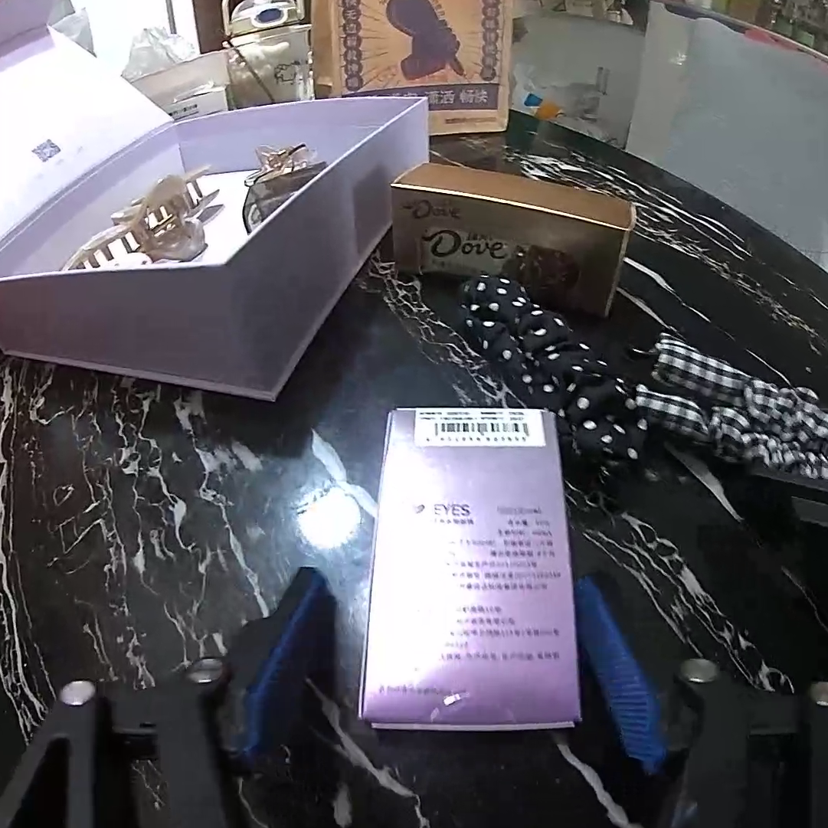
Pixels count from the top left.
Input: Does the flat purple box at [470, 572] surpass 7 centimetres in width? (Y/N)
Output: N.
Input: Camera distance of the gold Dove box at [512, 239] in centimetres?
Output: 17.5 centimetres.
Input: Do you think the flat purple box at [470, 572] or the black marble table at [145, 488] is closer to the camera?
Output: The flat purple box.
